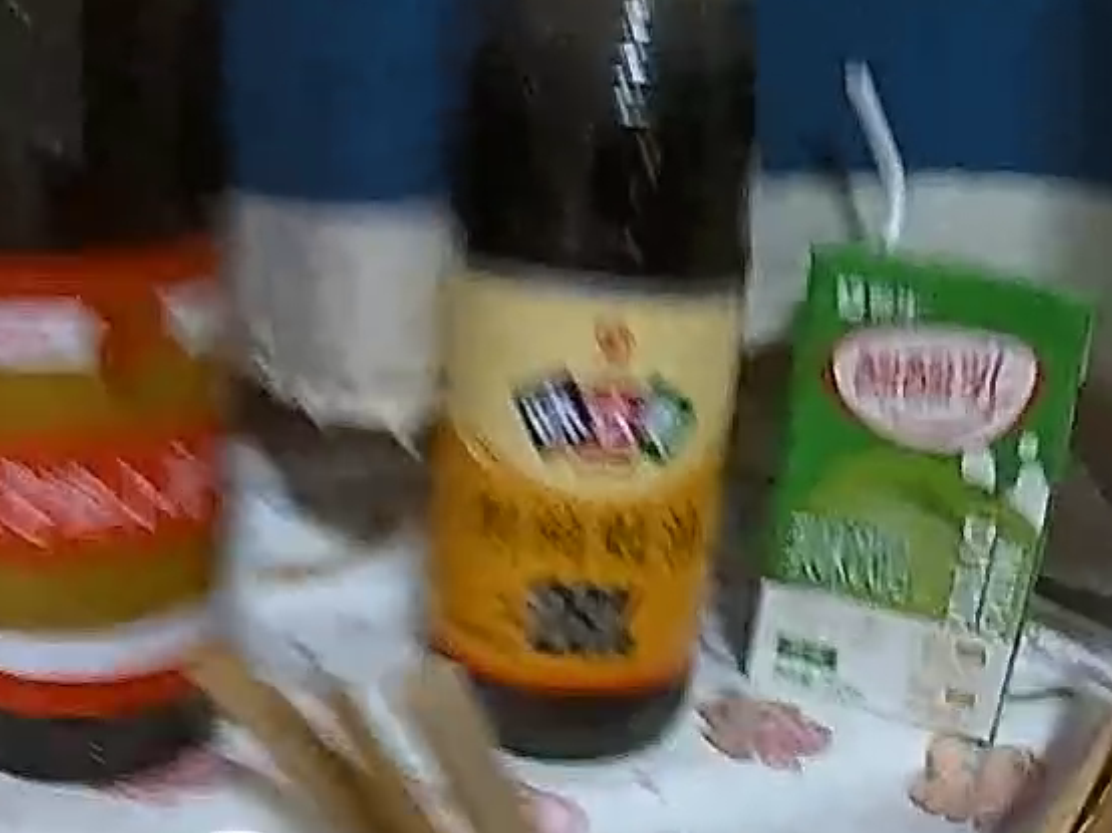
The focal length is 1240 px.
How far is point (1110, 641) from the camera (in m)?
0.324
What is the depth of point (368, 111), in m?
0.236
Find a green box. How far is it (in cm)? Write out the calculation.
Location: (928, 374)
Edges: (783, 463), (1047, 519)
Span in the image = √((1047 − 783)² + (519 − 463)²) = 270 px
Physical span ≈ 6.3 cm
Depth = focal length × physical span ÷ span in the image = 1240 × 6.3 ÷ 270 = 28.9 cm
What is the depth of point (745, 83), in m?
0.224
